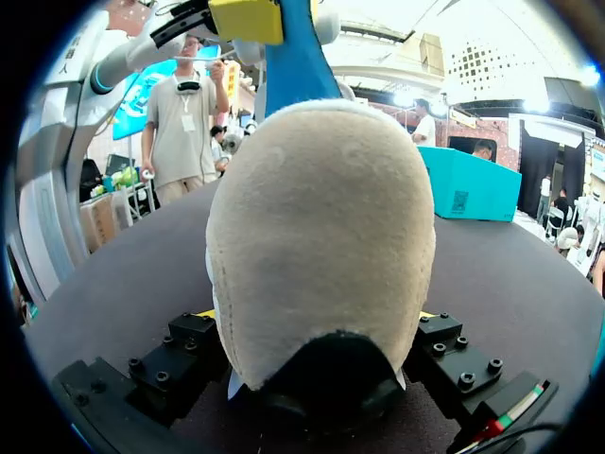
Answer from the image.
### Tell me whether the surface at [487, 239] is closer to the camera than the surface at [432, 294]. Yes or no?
no

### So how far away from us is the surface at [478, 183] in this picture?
30.9 centimetres

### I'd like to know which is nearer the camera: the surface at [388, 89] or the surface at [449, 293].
the surface at [449, 293]

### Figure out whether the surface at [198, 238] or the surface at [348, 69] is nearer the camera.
the surface at [198, 238]

